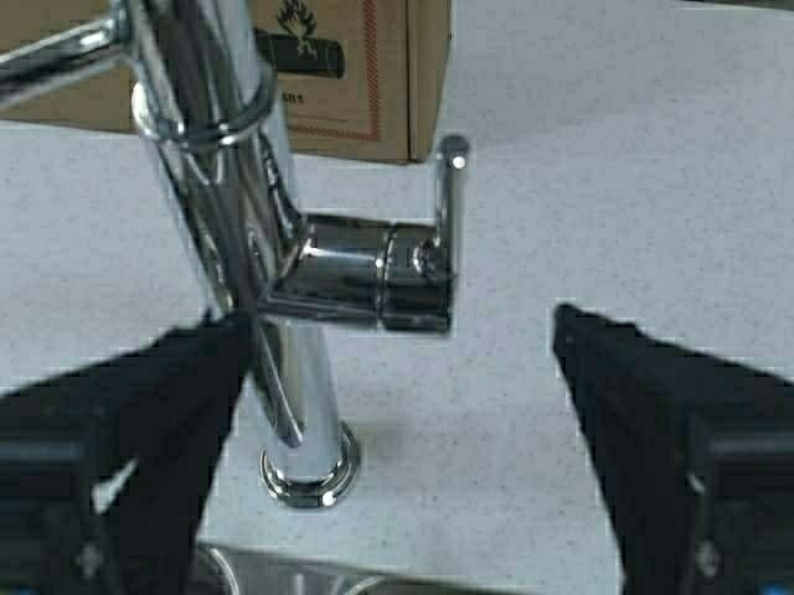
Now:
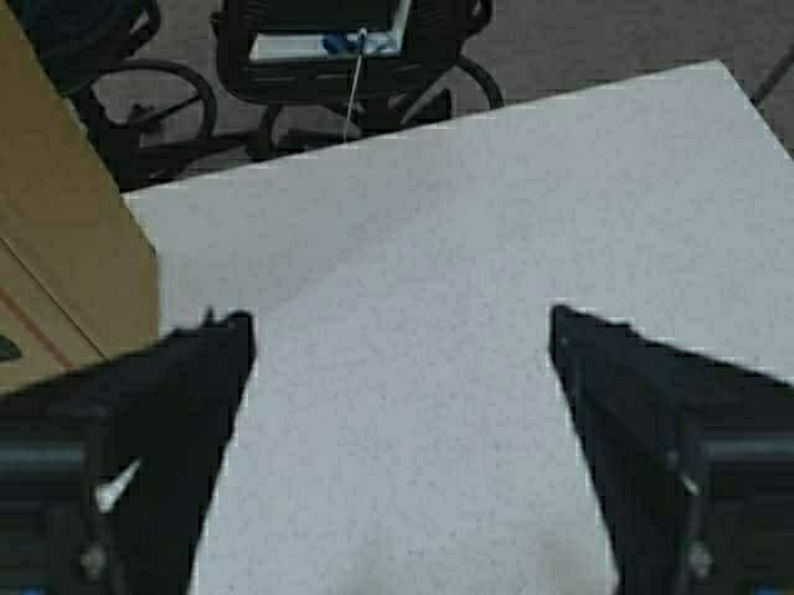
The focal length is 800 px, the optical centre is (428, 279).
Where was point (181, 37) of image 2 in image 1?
out of view
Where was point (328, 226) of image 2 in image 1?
[623, 68]
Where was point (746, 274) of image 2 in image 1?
out of view
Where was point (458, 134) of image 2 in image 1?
[776, 21]
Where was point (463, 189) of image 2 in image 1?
[767, 77]
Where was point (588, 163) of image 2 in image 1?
out of view
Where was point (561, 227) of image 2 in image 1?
out of view
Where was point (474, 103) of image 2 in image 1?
hidden
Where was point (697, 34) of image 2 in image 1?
out of view
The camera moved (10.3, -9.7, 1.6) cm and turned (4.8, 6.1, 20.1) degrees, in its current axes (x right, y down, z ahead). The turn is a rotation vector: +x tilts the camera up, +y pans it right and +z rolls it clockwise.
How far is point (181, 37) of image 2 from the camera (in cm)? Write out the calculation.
Match in image 1: out of view, so can't triangulate
Estimated depth ≈ 221.3 cm
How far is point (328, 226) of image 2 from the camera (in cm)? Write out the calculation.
Match in image 1: (623, 68)
Lens distortion: small
With the camera's turn undone = (623, 68) rotated by (-4.8, -6.1, -20.1) degrees = (464, 102)
Shift in x = 464 - 328 = 136 px
Pixels from centre = 464 - 428 = 36 px
Depth = (focal length * move right - pixels from centre * move ahead) / shift = (800 * 10.3 - 36 * 1.6) / 136 = (8240 - 57.6) / 136 = 8182.4 / 136 = 60.2 cm
